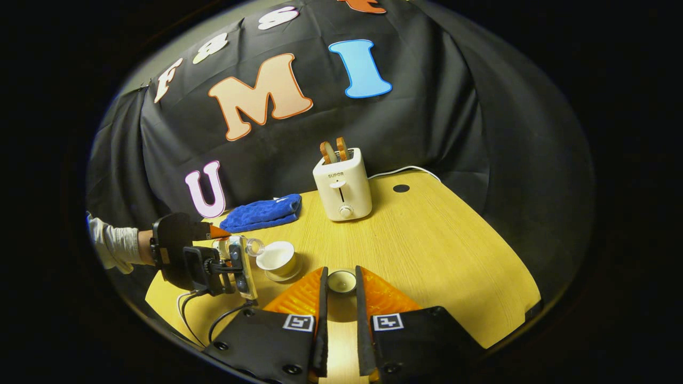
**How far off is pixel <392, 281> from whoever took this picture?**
Depth: 25.2 cm.

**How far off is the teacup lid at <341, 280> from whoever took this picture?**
Depth: 12.8 cm.

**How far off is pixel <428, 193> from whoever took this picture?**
Depth: 48.4 cm.

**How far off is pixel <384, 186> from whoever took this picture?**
Depth: 60.7 cm.

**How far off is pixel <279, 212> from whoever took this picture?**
Depth: 53.6 cm.

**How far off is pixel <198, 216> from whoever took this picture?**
Depth: 74.7 cm.

